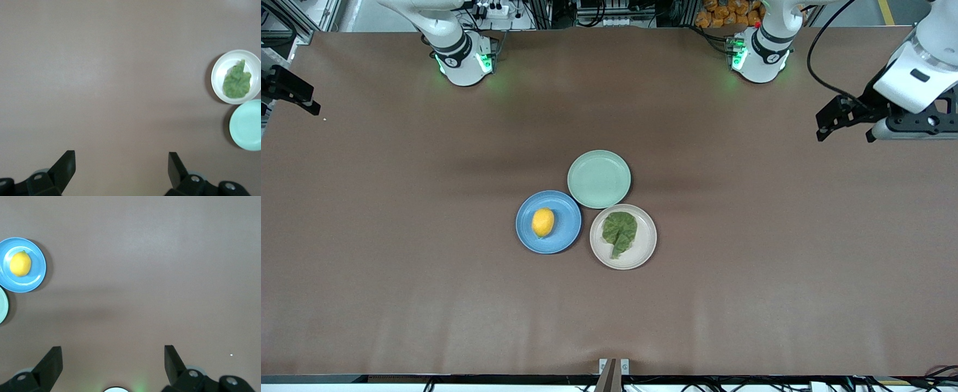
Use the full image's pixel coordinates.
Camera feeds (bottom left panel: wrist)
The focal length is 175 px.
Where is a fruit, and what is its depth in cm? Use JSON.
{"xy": [20, 263], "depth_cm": 59.4}
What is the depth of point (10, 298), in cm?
67.1
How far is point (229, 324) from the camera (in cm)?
68.2
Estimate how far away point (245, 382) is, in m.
0.10
